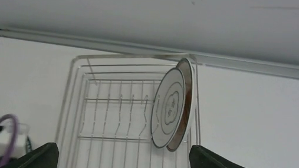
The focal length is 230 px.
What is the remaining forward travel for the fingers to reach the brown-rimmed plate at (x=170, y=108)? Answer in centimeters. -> 26.2 centimeters
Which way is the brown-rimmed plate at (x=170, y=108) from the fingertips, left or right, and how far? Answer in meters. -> Right by 0.101 meters
